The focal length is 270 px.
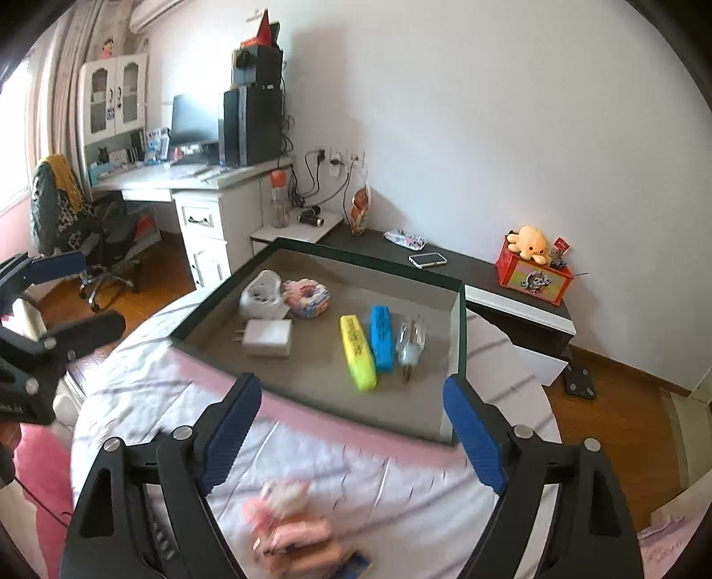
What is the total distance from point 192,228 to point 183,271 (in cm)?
75.7

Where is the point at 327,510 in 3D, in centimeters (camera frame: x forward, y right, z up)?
(17.1, -1.8, -16.1)

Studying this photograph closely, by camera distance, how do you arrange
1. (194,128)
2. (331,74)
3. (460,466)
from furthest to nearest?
(194,128), (331,74), (460,466)

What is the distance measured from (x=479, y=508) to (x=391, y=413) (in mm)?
127

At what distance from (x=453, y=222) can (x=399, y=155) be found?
389mm

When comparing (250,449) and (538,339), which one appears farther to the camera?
(538,339)

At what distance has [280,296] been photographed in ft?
1.044

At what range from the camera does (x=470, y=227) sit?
1136 millimetres

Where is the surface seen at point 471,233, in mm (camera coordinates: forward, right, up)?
(1151, 556, 332)

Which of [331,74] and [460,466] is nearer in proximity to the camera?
[460,466]

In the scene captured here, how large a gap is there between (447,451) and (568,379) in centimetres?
146.3

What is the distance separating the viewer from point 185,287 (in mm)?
1461

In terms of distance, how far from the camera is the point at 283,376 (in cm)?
26.7

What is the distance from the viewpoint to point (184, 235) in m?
1.039

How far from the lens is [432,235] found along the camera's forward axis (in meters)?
1.228

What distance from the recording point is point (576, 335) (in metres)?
1.186

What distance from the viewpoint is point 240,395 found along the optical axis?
89 millimetres

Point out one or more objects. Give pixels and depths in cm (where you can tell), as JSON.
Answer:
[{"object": "office chair", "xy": [88, 232]}, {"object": "clear bulb", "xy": [410, 341]}, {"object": "pink wall", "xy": [311, 412], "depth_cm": 19.7}, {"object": "dark low cabinet", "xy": [467, 267], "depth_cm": 111.6}, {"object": "white desk", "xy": [200, 187], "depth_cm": 85.1}, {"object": "yellow highlighter", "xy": [358, 352], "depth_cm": 28.3}]
